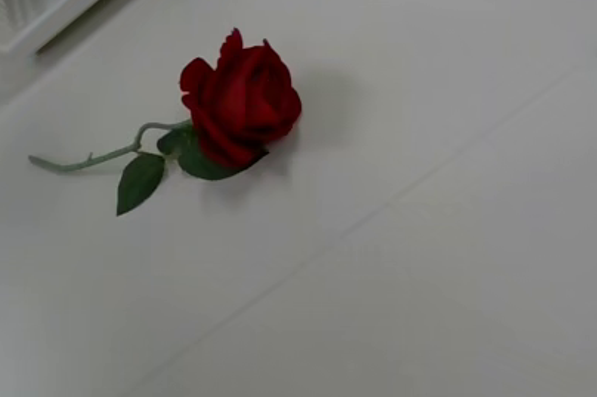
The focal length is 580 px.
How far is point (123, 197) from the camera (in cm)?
47.2
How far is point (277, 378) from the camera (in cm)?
33.2
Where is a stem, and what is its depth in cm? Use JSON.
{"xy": [135, 146], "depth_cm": 47.6}
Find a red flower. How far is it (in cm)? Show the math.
Location: (232, 114)
Edge pixels: (195, 132), (284, 66)
Size in pixels = sqrt((284 - 195)^2 + (132 - 66)^2) = 111 px
Physical size ≈ 7.6 cm
Depth = focal length * physical size / size in pixels = 580 * 7.6 / 111 = 39.7 cm
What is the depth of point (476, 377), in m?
0.281
